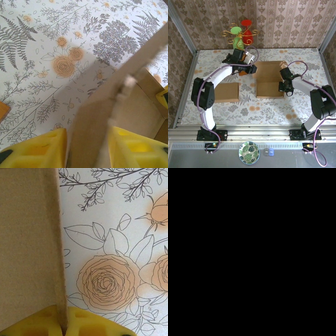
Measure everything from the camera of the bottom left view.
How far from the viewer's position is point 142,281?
0.389 ft

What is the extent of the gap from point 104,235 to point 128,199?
0.082 ft

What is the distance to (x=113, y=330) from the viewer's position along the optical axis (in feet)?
0.226

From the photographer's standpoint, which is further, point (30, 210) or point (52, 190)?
point (30, 210)

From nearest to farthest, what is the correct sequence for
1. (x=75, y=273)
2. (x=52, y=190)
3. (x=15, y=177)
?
1. (x=52, y=190)
2. (x=15, y=177)
3. (x=75, y=273)

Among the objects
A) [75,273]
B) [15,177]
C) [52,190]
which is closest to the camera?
[52,190]

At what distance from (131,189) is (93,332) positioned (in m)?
0.080

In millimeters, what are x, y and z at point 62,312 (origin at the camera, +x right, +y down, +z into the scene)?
(-10, 27, 81)

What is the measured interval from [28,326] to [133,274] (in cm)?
7.3

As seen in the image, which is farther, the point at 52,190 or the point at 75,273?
the point at 75,273

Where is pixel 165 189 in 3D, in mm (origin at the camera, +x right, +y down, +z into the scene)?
(47, -36, 107)

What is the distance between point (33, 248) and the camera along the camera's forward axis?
0.104 metres

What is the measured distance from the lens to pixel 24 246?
0.104m

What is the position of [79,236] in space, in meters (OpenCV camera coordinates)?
(-0.003, -0.010, 0.111)

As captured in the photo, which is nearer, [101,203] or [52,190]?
[52,190]

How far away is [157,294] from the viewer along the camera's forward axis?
0.121 metres

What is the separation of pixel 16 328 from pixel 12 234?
0.056 meters

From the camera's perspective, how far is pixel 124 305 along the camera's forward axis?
0.122 meters

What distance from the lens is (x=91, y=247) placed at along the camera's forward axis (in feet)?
0.371

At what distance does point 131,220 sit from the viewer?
0.362 feet

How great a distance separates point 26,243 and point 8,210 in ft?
0.071

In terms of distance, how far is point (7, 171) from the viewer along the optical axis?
95 millimetres

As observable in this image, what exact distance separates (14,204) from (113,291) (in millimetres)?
82
